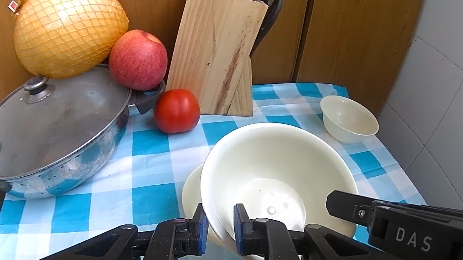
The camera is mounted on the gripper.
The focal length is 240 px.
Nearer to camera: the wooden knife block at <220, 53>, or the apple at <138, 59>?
apple

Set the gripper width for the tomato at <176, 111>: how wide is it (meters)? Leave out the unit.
0.07

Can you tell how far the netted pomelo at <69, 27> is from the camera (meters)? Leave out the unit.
0.21

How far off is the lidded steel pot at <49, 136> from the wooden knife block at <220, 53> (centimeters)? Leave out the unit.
26

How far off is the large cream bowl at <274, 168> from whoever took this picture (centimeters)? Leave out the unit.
19

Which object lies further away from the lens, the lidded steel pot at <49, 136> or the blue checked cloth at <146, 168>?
blue checked cloth

